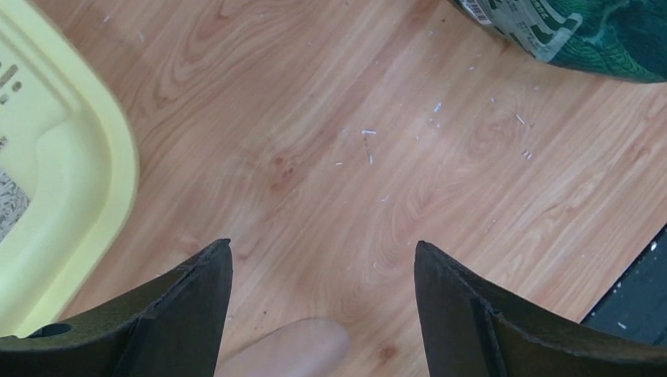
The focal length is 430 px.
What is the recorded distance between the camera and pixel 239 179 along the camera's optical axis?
0.319 m

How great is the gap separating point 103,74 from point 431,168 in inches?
9.78

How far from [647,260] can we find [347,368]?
10.40 inches

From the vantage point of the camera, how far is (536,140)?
337 millimetres

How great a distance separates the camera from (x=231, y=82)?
310 millimetres

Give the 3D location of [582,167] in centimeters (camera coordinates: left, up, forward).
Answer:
(-19.8, 1.7, 34.4)

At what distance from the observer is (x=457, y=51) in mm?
323

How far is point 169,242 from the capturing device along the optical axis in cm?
32.0

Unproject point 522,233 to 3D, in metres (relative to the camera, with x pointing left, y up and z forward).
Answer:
(-0.151, -0.036, 0.345)

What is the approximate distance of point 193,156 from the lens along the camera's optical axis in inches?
12.36

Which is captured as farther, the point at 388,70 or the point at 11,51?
the point at 388,70

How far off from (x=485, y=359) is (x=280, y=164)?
0.253 m

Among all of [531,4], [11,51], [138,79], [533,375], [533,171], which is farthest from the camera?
[533,171]

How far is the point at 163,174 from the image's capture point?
0.313m

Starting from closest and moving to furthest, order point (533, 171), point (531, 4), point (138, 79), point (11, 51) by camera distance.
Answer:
point (11, 51) → point (531, 4) → point (138, 79) → point (533, 171)

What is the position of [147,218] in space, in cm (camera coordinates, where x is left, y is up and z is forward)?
(13.8, -2.2, 31.6)

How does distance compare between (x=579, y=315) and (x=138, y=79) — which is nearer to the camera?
(x=138, y=79)

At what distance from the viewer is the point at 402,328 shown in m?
0.346

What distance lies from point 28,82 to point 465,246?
30.4cm

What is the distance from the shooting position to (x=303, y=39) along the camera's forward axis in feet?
1.024

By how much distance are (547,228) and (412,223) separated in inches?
4.37

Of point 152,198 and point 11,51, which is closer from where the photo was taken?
point 11,51

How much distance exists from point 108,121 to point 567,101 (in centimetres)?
32.2
